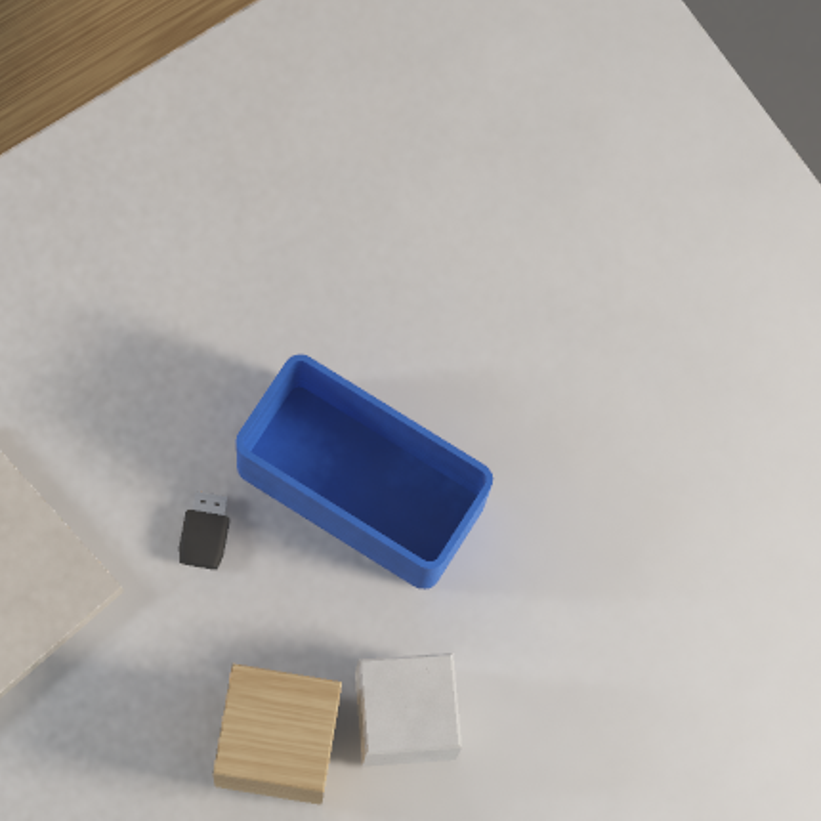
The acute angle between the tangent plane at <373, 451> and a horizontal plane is 0 deg.
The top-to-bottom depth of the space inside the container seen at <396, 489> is 1.7 inches.
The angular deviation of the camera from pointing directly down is 15 deg.
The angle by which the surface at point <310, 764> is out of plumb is 90 deg.
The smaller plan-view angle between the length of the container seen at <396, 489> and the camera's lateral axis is 32 deg.
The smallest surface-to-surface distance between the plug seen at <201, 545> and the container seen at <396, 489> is 0.5 inches.
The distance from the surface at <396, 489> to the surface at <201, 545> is 3.5 inches.
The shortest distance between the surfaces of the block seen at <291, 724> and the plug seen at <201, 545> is 1.9 inches.
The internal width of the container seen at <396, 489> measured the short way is 1.8 inches.
